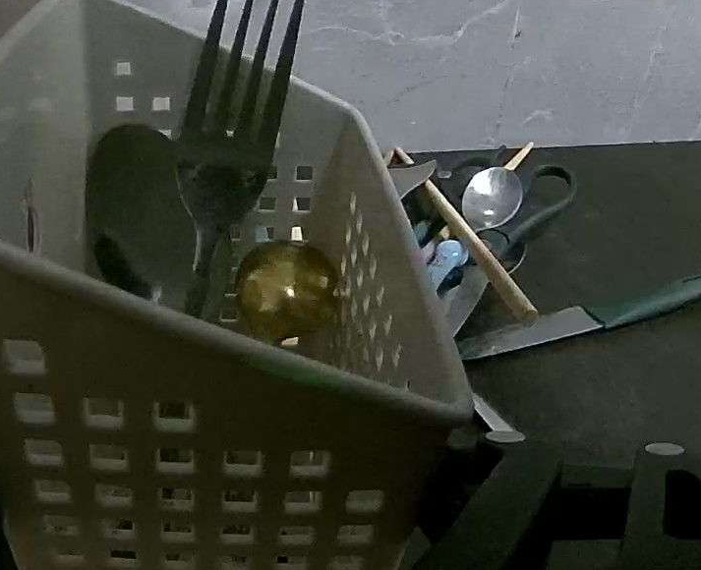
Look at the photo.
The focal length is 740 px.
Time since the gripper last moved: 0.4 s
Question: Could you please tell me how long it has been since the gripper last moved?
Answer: It has been 0.4 s since the gripper last moved.

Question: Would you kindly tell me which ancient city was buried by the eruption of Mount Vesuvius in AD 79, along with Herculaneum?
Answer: Pompeii was buried by the eruption along with Herculaneum.

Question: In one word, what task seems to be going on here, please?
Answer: Sorting

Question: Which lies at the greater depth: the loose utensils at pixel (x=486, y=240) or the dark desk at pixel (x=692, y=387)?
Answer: The loose utensils.

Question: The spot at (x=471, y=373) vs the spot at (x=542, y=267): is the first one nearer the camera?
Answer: Yes.

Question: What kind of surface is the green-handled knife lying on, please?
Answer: A dark, flat tabletop

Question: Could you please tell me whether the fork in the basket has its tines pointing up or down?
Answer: The fork's tines are pointing up.

